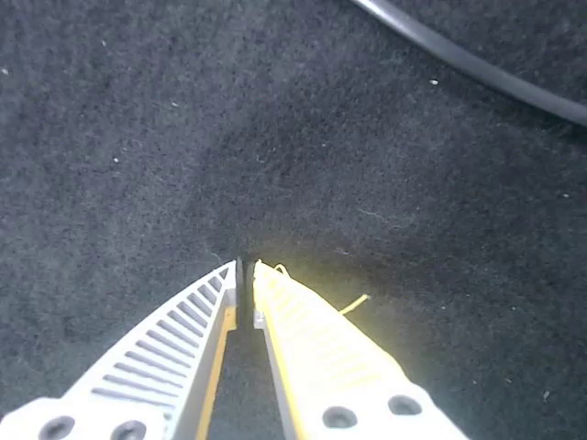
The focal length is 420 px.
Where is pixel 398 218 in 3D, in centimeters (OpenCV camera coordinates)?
(3.1, 0.1, 11.4)

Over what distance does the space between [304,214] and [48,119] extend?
0.075 metres

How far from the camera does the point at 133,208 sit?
11.7 cm

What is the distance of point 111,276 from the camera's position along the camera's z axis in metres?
0.121

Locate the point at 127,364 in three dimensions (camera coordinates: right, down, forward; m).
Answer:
(-0.031, 0.030, 0.084)

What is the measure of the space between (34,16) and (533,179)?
138 millimetres

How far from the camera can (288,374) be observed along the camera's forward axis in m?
0.082

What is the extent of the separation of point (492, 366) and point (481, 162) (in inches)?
2.27

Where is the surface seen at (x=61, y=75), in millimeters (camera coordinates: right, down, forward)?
(-59, -37, 112)

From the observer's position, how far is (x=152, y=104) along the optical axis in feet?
0.368

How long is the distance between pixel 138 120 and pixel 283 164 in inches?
1.62

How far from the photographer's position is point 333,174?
0.113 m

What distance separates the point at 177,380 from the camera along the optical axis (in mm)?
80

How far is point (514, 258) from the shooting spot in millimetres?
114

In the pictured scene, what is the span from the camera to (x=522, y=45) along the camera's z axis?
105 millimetres

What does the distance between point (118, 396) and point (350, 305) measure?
66mm

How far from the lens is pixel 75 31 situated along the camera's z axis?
0.362 ft

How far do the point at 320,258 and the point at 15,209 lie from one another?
0.290 feet
